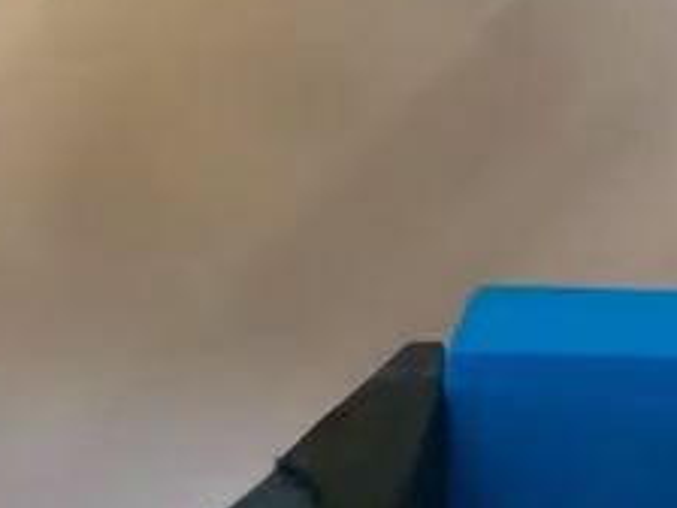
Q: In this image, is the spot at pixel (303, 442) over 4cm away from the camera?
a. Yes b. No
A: a.
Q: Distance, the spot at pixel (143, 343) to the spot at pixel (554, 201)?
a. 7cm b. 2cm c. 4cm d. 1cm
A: a.
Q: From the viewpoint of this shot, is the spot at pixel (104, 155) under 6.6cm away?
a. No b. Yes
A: a.
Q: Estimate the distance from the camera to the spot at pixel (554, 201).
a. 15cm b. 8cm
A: a.
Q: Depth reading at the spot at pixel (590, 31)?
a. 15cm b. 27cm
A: a.
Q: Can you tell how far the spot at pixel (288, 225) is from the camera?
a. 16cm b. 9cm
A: a.
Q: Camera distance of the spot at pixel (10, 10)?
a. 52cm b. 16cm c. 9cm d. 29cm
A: b.
